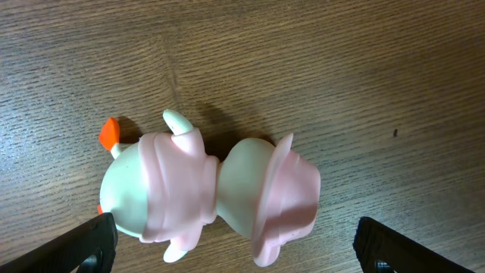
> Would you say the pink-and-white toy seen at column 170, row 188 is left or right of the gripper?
Left.
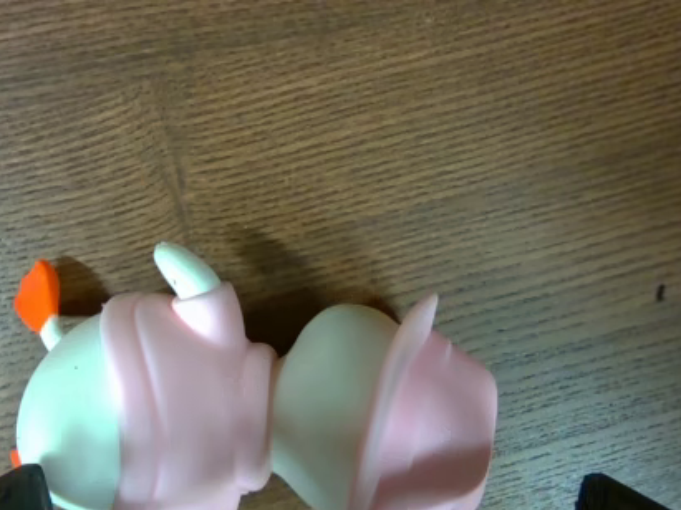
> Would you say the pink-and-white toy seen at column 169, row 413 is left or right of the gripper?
Left.
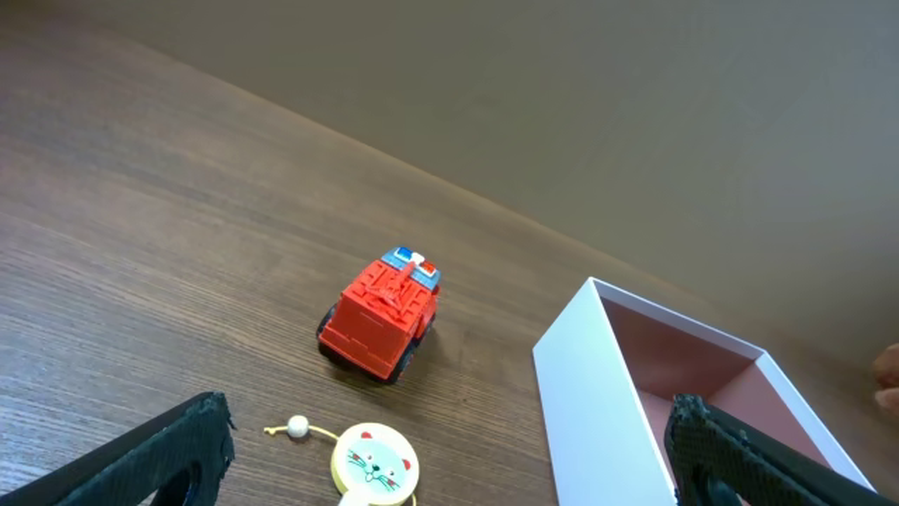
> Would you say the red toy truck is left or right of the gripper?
Left.
